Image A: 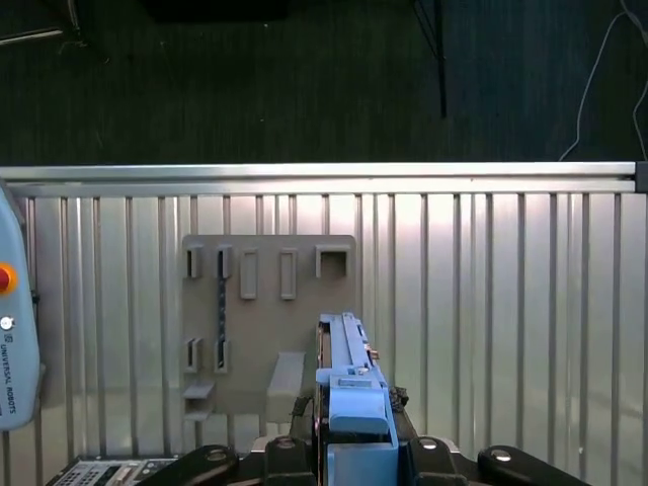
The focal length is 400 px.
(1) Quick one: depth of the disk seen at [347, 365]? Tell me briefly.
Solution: About 171 mm from the camera.
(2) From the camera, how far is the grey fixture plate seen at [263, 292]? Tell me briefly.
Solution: 474 mm.
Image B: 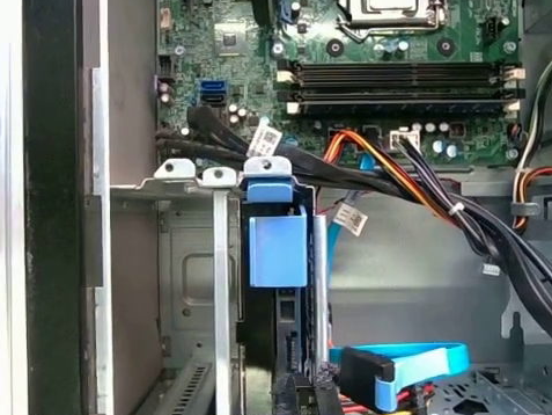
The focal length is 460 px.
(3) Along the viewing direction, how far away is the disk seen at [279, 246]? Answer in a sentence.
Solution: It's about 169 mm away.
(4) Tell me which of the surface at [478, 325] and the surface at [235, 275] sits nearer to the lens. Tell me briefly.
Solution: The surface at [235, 275], I think.
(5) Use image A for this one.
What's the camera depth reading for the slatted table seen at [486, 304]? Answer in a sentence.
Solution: It's 487 mm away.
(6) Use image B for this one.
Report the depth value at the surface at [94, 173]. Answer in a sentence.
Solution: The depth is 159 mm.
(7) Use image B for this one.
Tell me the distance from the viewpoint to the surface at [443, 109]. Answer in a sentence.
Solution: That's 293 mm.
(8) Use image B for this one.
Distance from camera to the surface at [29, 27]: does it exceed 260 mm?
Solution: nope
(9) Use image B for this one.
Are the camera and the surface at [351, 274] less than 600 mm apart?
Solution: yep
